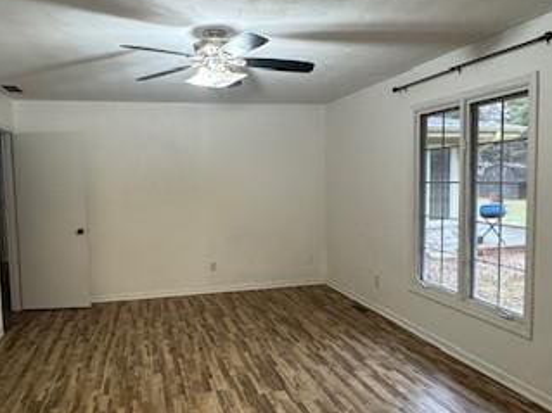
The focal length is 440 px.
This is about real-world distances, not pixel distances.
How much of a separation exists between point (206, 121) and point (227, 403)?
11.3 ft

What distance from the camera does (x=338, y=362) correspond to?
3448mm

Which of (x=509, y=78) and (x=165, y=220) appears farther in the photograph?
(x=165, y=220)

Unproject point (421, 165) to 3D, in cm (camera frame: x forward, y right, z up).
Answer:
(399, 126, 37)

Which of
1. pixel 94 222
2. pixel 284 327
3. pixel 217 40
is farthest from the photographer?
pixel 94 222

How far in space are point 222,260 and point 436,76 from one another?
322 cm

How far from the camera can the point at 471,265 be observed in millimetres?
3491

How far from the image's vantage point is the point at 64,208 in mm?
4670

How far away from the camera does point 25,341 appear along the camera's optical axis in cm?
383

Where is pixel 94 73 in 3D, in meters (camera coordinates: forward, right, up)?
(3.61, -1.55, 1.13)

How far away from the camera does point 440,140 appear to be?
383 cm

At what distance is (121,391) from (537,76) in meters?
3.36

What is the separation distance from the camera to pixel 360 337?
3961 millimetres

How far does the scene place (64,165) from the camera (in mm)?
4647

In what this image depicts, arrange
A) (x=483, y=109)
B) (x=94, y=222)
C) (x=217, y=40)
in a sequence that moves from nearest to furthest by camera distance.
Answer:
(x=217, y=40) → (x=483, y=109) → (x=94, y=222)

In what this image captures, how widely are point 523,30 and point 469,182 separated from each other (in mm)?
1087

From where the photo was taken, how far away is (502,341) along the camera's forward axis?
3132 mm

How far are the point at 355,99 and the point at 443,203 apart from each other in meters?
1.74

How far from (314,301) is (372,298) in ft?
2.30

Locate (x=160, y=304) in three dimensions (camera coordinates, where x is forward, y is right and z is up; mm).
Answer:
(4964, -1360, -1137)

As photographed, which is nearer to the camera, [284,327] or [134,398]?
[134,398]

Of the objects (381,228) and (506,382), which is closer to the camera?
(506,382)

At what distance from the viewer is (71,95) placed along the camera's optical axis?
14.8 ft
